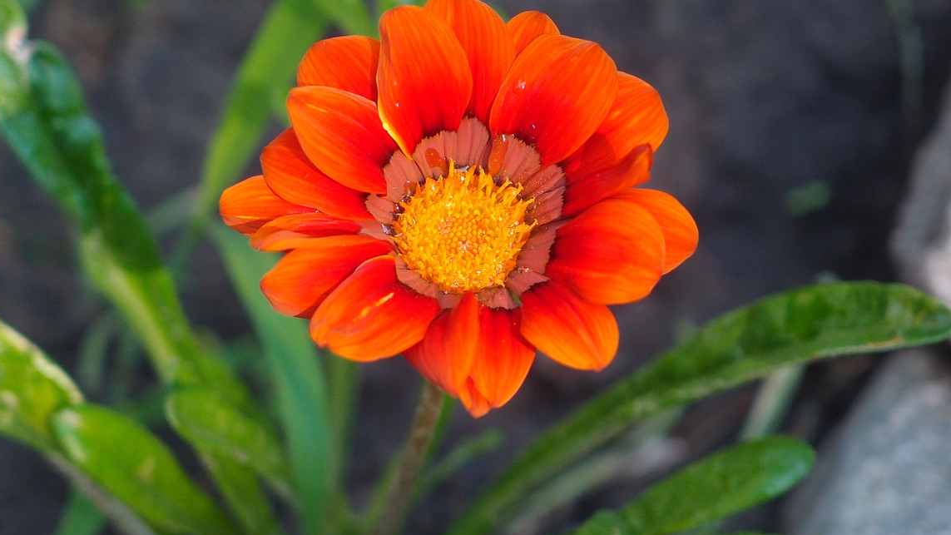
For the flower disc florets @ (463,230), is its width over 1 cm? yes
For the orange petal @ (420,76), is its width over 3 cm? no
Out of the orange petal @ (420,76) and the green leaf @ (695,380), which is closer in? the orange petal
